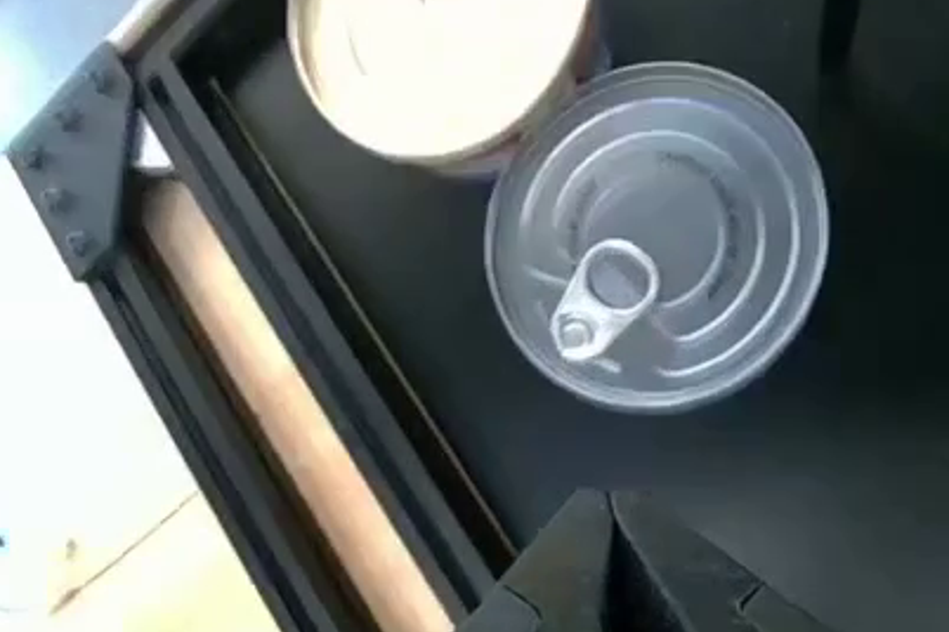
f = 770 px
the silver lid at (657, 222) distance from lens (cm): 19.6
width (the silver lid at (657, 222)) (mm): 89
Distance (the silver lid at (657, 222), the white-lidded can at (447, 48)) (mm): 72
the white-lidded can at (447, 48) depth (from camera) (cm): 20.0
